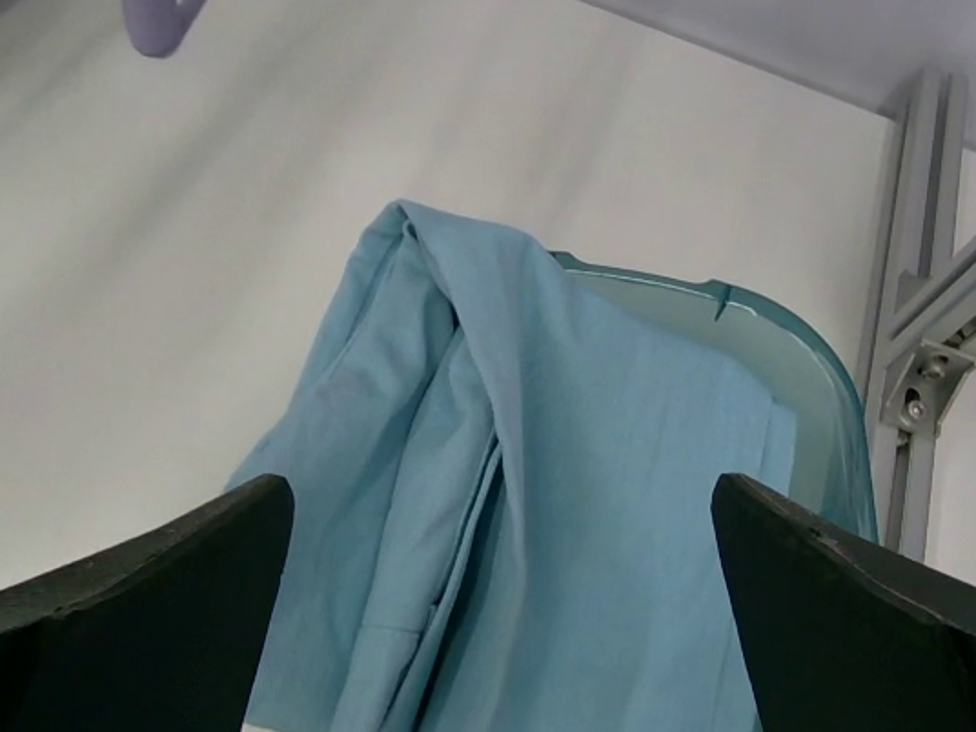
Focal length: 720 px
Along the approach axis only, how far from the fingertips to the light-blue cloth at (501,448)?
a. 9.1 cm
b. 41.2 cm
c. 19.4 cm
a. 9.1 cm
